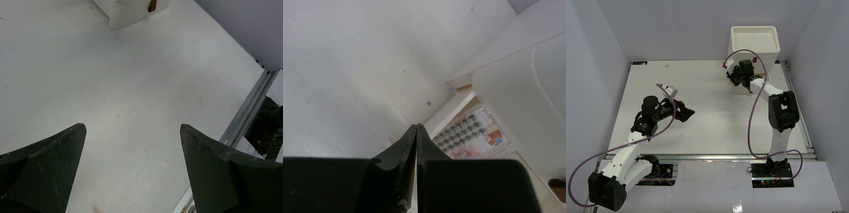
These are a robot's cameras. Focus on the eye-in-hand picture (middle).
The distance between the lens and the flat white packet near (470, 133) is 19.6 cm.
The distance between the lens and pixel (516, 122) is 15.3 cm.
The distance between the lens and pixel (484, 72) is 16.2 cm.
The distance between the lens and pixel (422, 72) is 24.6 cm.
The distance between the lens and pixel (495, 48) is 19.1 cm.
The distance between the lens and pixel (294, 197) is 2.9 cm.
